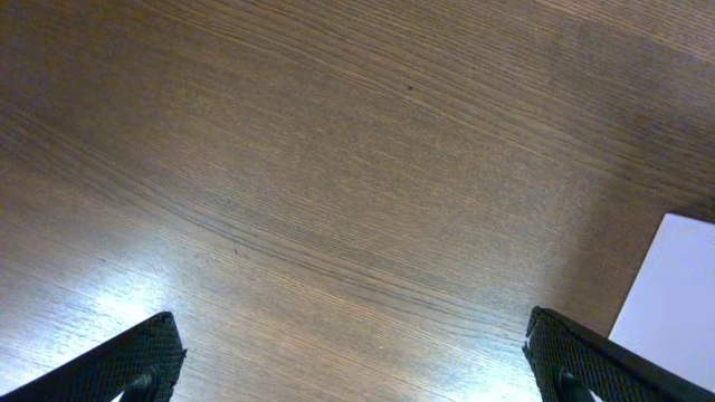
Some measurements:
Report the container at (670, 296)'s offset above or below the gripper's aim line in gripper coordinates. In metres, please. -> For the arm to point straight at the container at (670, 296), its up/down shift in the gripper's own frame is 0.121 m down.
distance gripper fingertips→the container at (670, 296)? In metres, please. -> The fingertips are 0.317 m from the container at (670, 296).
